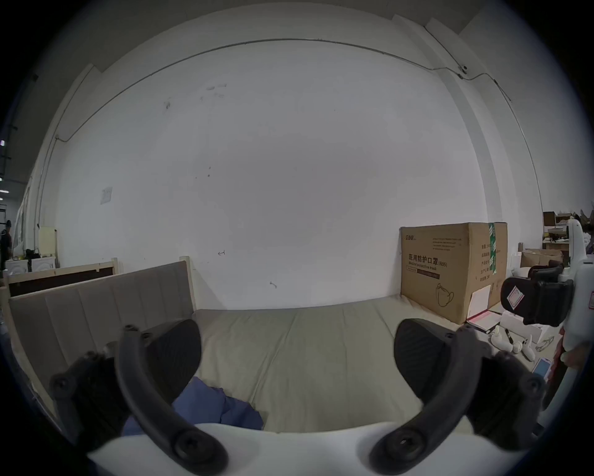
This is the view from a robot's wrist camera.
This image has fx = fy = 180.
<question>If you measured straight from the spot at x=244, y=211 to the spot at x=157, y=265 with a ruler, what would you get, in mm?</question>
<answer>831 mm</answer>
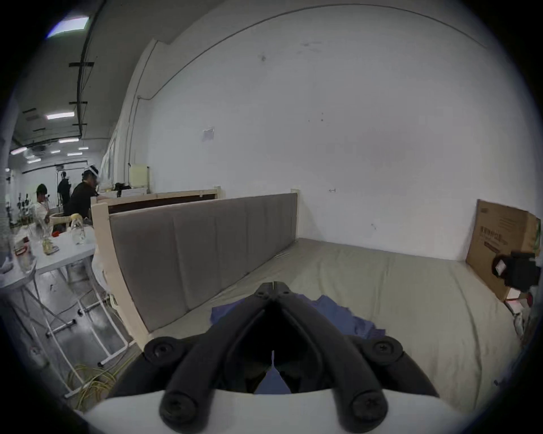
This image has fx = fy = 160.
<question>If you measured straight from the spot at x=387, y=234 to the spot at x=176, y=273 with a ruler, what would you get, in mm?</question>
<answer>1239 mm</answer>
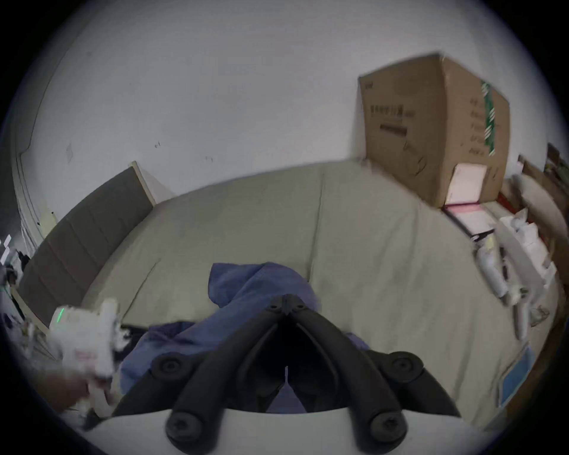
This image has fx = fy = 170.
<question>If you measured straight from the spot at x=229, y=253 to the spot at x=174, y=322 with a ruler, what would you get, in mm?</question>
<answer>218 mm</answer>
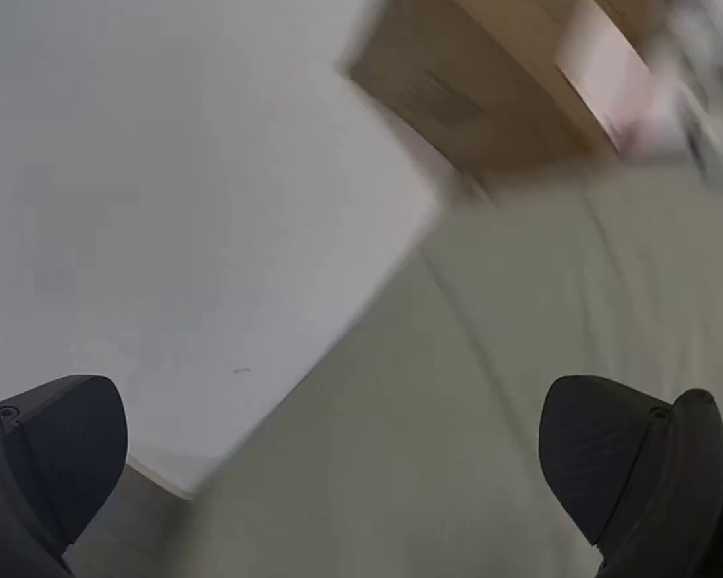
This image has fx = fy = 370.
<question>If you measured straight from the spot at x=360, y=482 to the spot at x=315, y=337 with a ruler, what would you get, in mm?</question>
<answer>581 mm</answer>
